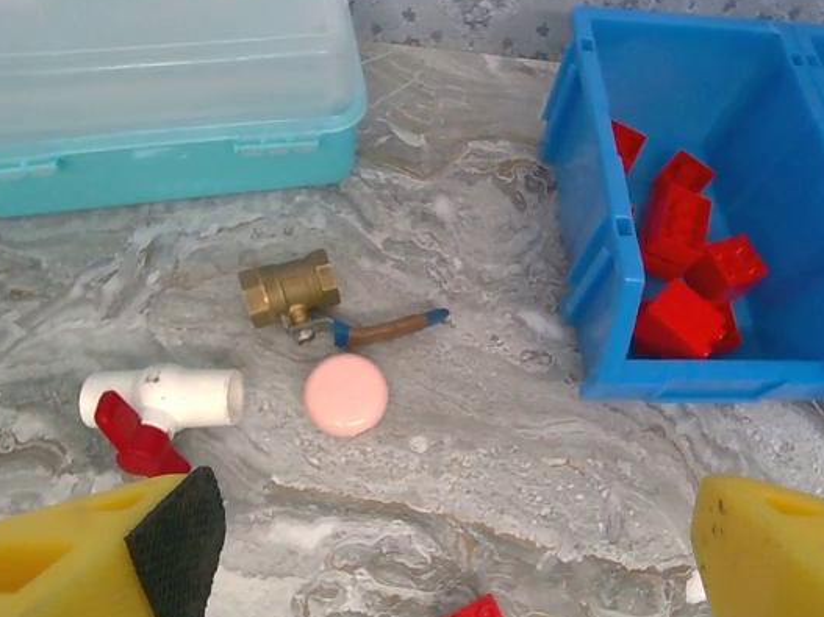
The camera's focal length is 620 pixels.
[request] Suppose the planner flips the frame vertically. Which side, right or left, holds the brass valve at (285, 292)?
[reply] left
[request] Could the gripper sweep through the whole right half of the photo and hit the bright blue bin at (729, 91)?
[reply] yes
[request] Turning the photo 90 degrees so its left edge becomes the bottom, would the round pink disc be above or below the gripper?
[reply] below
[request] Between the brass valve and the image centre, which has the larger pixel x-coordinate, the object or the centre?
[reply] the centre
